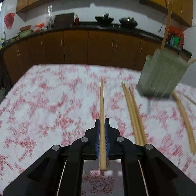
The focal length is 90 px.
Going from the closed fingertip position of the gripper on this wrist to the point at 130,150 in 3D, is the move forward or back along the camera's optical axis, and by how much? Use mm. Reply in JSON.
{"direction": "back", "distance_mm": 71}

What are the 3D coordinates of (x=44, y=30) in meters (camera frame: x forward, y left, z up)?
(1.251, 1.093, 1.348)

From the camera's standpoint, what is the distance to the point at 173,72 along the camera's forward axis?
0.186m

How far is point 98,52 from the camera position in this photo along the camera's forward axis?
4.152 ft

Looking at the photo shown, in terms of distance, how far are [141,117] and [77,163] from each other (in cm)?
19.3

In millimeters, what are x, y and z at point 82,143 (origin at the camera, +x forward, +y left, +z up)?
(70, 13, -37)

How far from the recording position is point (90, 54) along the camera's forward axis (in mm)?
1303

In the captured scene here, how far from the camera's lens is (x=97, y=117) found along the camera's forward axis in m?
0.194

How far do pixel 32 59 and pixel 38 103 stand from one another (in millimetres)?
1721

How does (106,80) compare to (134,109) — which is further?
(106,80)

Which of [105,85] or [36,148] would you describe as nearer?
[36,148]

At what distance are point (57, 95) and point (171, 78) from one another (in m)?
0.320

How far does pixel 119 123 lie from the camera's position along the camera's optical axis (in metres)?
0.187

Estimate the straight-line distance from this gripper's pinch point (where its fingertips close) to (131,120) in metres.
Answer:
0.095

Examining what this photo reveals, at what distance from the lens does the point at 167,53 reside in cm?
15.0

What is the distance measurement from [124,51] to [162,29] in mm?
1234

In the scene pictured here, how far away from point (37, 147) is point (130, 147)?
0.165 m

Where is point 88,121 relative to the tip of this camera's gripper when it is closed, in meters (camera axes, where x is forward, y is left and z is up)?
(0.056, 0.025, -0.013)

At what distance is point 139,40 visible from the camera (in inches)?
41.59

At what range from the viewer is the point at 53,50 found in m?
1.234

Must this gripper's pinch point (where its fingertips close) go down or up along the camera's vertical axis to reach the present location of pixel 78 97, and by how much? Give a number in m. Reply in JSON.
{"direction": "up", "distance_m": 0.035}

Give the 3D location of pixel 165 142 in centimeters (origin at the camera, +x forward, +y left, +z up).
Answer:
(15.1, -15.3, -10.1)

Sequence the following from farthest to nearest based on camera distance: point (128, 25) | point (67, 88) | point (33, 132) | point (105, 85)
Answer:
point (128, 25) → point (105, 85) → point (67, 88) → point (33, 132)

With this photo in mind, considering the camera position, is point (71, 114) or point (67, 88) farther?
point (67, 88)

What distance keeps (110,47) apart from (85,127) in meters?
1.306

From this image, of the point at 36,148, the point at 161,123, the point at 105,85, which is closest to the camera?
the point at 36,148

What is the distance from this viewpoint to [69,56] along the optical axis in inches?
52.31
